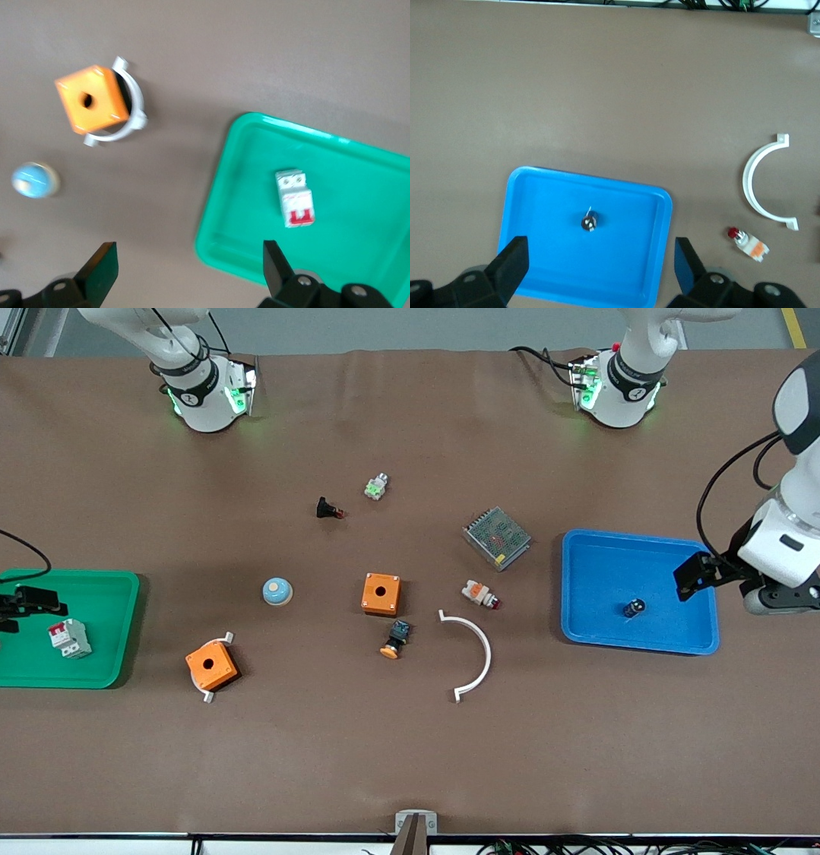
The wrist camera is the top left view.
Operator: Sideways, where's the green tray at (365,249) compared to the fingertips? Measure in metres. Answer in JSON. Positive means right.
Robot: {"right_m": 0.27}
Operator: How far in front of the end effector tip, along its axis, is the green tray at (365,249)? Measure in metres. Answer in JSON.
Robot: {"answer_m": 0.22}
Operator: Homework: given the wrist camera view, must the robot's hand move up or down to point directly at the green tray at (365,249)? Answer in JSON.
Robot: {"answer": "down"}
